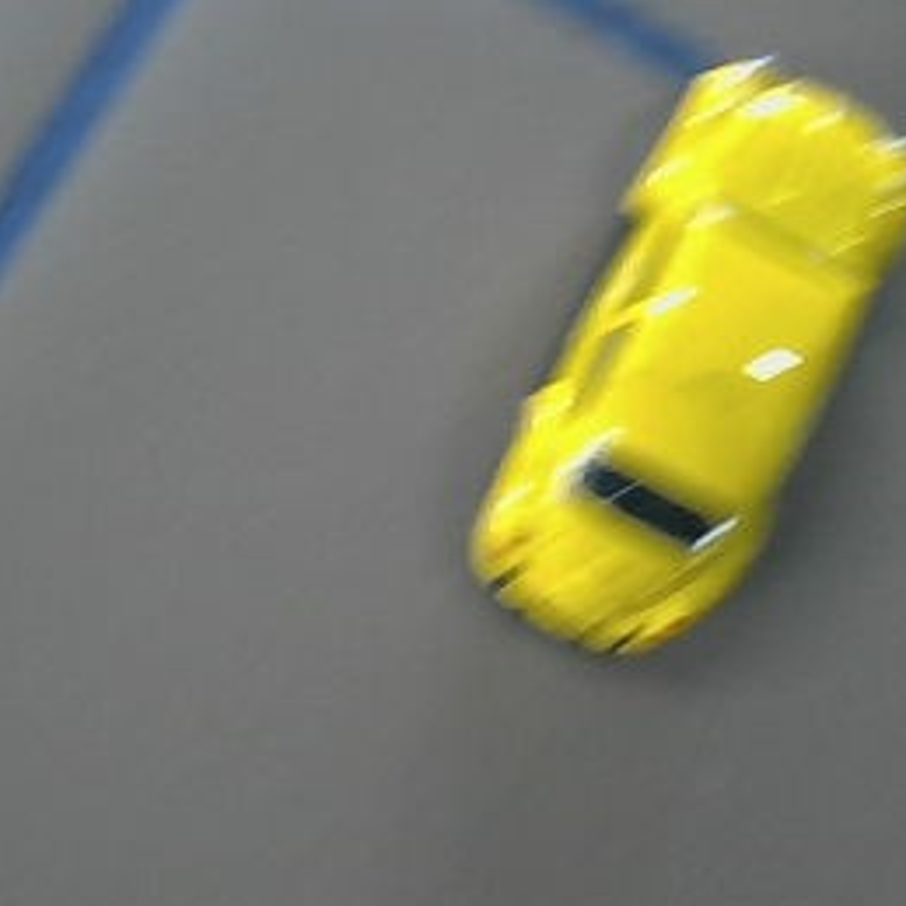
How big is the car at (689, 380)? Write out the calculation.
Real span ≈ 12.2 cm
Edges: (566, 637), (830, 88)
Span in the image = √((830 - 566)² + (637 - 88)²) = 609 px
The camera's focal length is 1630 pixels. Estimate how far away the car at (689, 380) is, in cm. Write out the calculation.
Depth = focal length × real span / span in the image = 1630 × 12.2 / 609 = 32.7 cm
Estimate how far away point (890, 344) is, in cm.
33.2
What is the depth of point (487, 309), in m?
0.326
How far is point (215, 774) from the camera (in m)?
0.306
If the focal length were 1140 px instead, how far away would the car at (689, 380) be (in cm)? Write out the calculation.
Depth = focal length × real span / span in the image = 1140 × 12.2 / 609 = 22.8 cm
